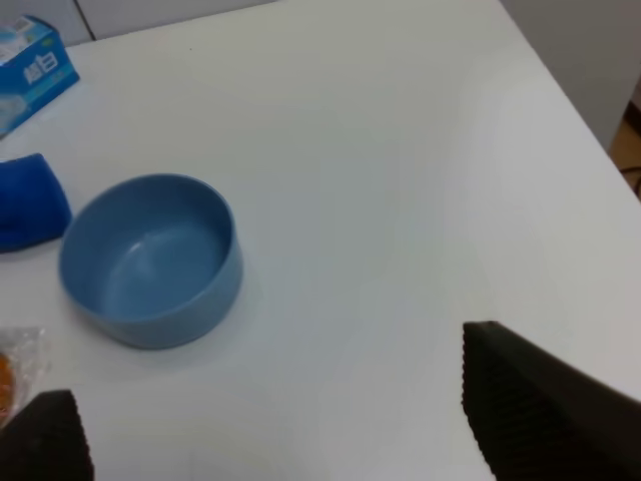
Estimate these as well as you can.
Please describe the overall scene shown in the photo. A round blue bowl stands on a white table, with a bright blue item and a blue-and-white package near it on the left. Part of a clear plastic wrapper with something orange inside is visible at the left edge. Dark gripper fingers appear at the bottom corners, and most of the table is clear.
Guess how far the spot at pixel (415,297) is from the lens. 0.380 m
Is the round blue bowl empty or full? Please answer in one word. Empty
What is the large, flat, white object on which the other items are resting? A white table
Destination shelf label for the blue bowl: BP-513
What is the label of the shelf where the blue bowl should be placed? The blue bowl should be placed on the shelf labelled BP-513.
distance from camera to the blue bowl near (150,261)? 0.403 m
